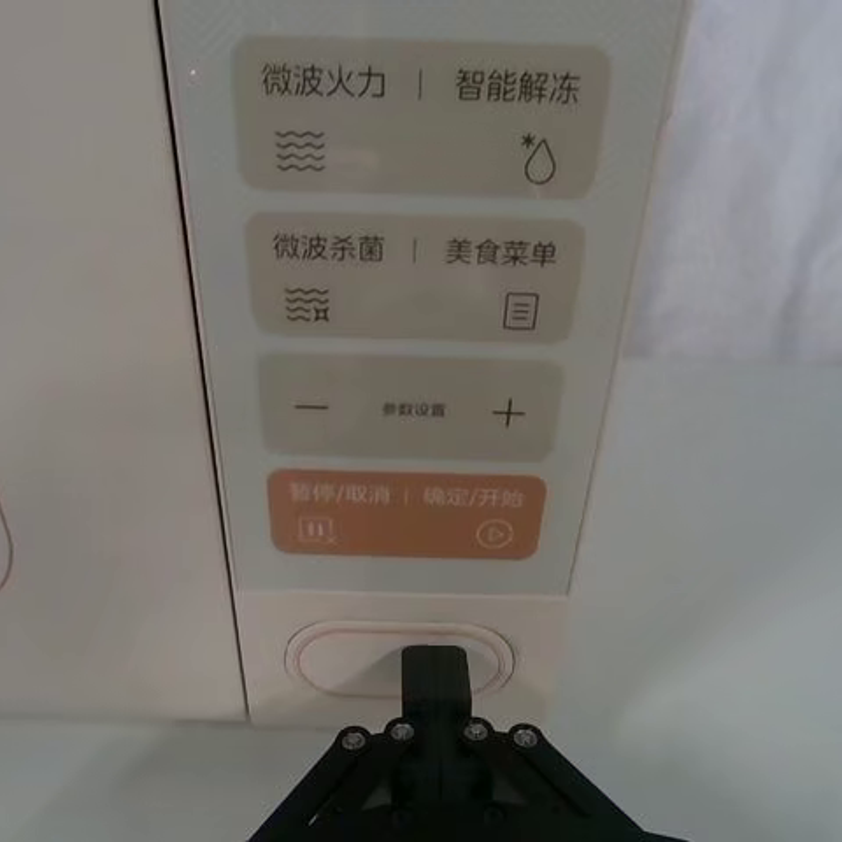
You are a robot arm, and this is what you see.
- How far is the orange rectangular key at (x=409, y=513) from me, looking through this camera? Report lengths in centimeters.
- The camera is 14.9 centimeters from the orange rectangular key at (x=409, y=513).
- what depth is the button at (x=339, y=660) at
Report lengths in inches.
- Its depth is about 6.8 inches.
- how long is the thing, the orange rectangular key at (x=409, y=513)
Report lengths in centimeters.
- Roughly 5.9 centimeters.
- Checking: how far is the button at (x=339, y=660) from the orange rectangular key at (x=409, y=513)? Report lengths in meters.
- ~0.050 meters
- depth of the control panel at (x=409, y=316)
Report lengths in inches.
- I'd estimate 4.9 inches.
